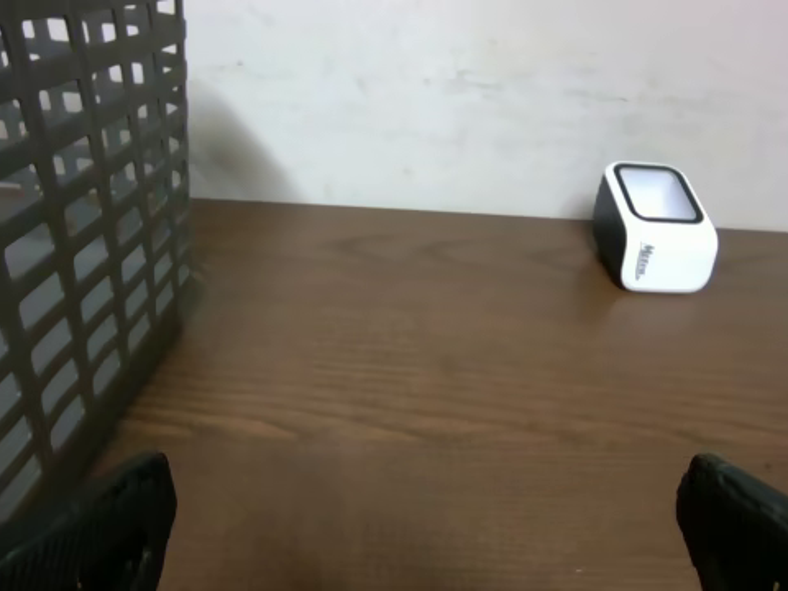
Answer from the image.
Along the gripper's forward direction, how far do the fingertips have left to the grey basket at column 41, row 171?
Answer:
12.7 centimeters
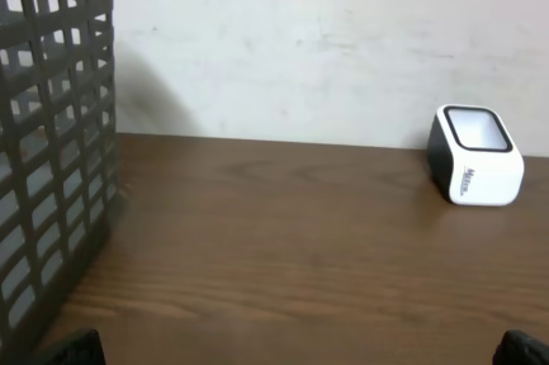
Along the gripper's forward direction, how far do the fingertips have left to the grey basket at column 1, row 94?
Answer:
12.9 centimeters
